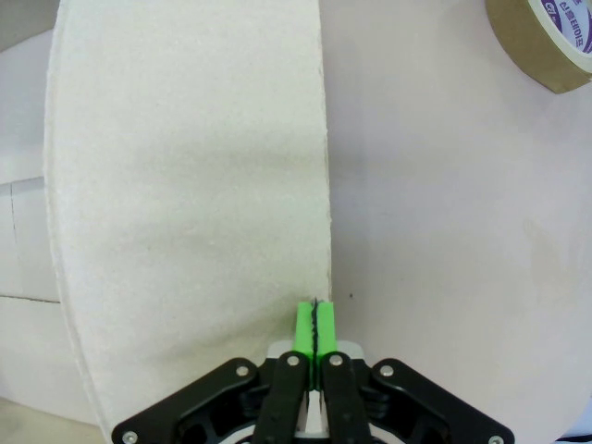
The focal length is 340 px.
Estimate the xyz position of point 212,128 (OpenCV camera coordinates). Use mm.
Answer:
(-33, -41, 124)

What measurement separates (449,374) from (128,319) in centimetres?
23.6

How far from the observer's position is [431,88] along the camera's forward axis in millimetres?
200

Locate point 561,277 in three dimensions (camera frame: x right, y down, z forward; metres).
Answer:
(0.238, 0.042, 0.225)

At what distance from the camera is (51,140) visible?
0.340 feet

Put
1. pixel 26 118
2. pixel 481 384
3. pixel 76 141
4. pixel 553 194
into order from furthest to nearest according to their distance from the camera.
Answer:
pixel 481 384
pixel 553 194
pixel 26 118
pixel 76 141

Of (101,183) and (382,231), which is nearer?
(101,183)

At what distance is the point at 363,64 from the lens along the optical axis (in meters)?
0.196

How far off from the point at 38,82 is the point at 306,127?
0.220 metres

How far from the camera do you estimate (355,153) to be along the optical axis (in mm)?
205

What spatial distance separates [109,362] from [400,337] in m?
0.189

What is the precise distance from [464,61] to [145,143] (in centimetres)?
21.9

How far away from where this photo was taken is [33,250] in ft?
0.655

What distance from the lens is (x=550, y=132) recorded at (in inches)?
8.15

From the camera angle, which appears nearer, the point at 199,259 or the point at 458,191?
the point at 199,259

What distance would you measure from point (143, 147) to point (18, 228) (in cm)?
18.2

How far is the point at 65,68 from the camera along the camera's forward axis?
3.92 inches

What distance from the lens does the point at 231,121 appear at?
0.414 ft

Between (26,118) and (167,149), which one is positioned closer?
(167,149)

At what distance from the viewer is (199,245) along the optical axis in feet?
0.427

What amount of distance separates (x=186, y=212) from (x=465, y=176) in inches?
7.30

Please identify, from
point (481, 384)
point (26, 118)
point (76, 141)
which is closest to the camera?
point (76, 141)

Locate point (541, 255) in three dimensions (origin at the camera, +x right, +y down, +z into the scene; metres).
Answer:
(0.204, 0.021, 0.221)
